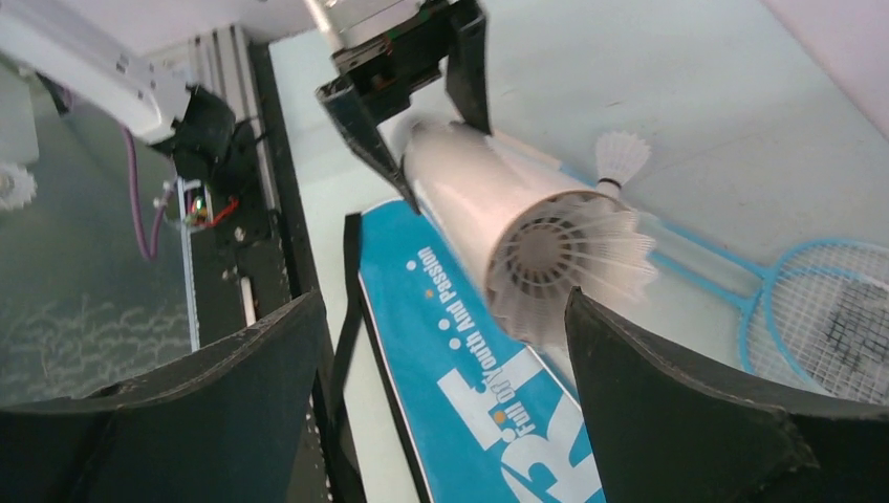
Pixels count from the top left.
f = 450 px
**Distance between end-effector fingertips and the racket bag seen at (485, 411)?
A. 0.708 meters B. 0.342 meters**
B.

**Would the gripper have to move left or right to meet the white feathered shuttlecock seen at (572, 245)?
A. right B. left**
A.

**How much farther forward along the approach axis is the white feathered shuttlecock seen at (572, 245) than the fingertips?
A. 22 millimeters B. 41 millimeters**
B.

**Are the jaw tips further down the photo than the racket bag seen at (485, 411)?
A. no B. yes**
A.

